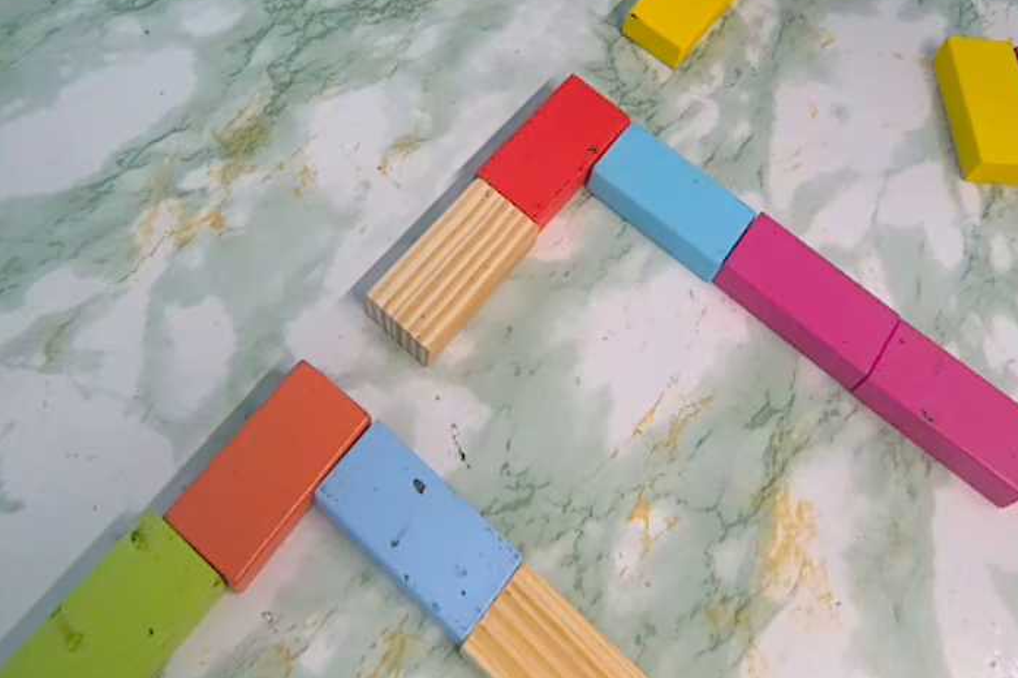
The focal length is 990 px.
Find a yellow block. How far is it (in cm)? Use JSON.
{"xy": [986, 97], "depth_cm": 40.9}
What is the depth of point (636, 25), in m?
0.408
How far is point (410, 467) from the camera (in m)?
0.305
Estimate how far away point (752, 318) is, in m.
0.361
